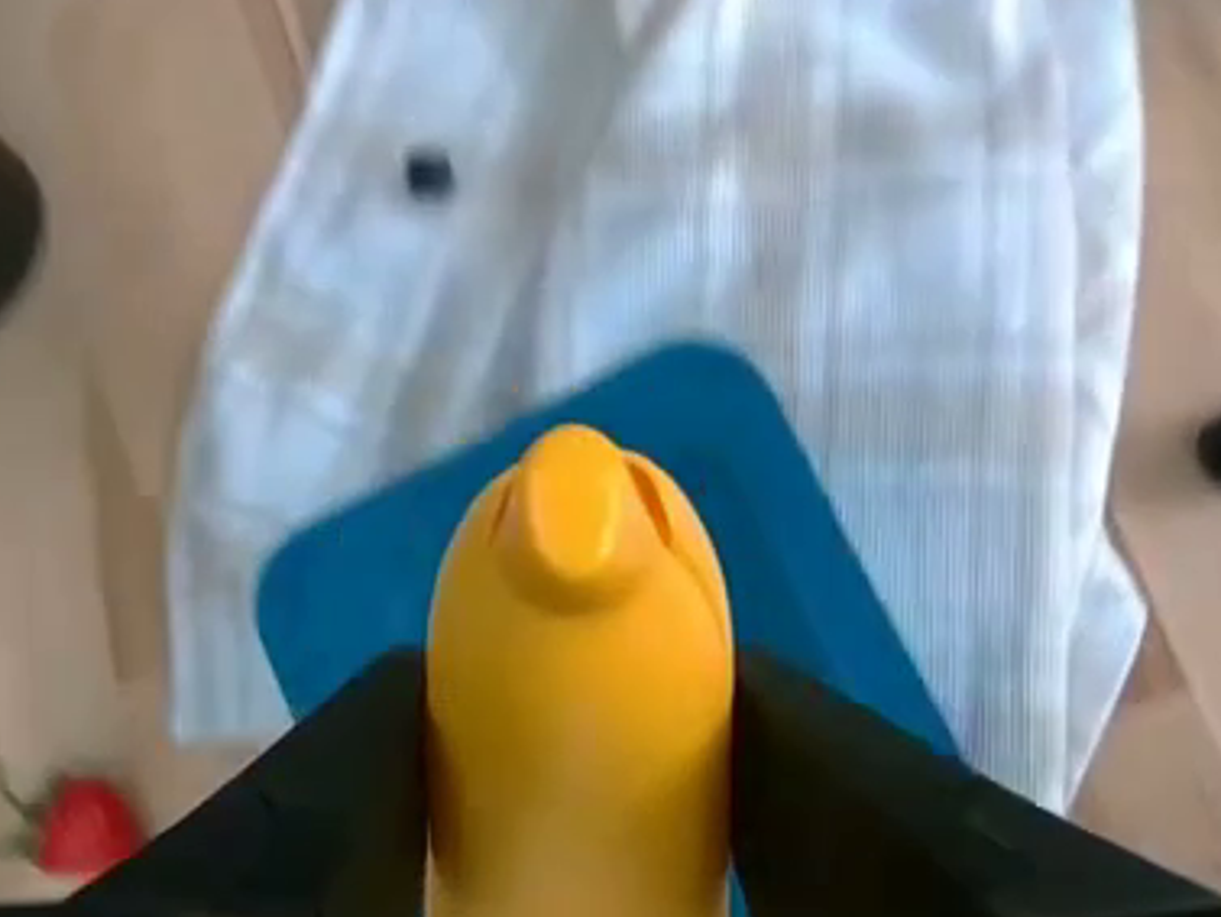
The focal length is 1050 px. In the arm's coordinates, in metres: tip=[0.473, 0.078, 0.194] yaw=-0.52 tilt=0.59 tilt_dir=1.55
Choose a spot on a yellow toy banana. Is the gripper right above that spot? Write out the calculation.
Yellow toy banana: pixel (574, 753)
Going straight down, the gripper lands at: (587, 691)
Offset right in the picture ≈ 0.003 m
Offset up in the picture ≈ -0.004 m
Picture right, in the arm's axes = (cos(yaw), sin(yaw)) = (cos(-0.52), sin(-0.52)) = (0.868, -0.497)
Picture up, in the arm's axes = (-sin(yaw), cos(yaw)) = (0.497, 0.868)
Move = offset right × picture right + offset up × picture up = 0.003 × (0.868, -0.497) + (-0.004) × (0.497, 0.868) = (0.001, -0.005) m
Goal = tip + move = (0.473, 0.078) + (0.001, -0.005) = (0.474, 0.073) m
Length of the move = √(0.001² + (-0.005)²) = 0.005 m
Lined up (within 0.02 m)? 0.005 < 0.02, so yes
